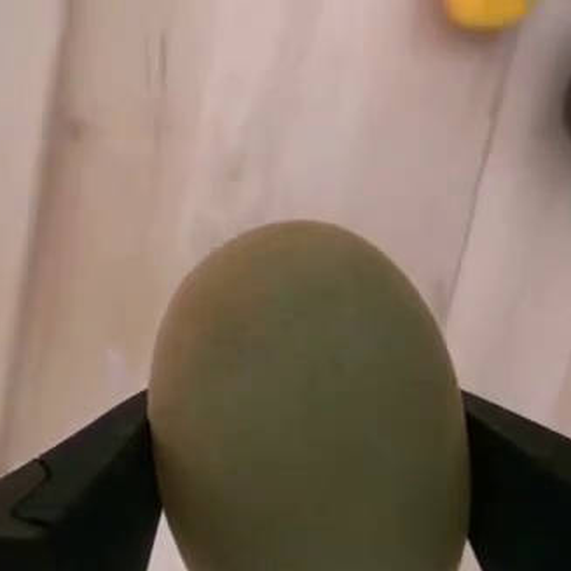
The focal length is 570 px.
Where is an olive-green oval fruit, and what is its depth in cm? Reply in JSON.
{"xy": [308, 428], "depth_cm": 7.9}
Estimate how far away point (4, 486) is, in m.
0.07
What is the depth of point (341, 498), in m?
0.08
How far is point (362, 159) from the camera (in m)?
0.18
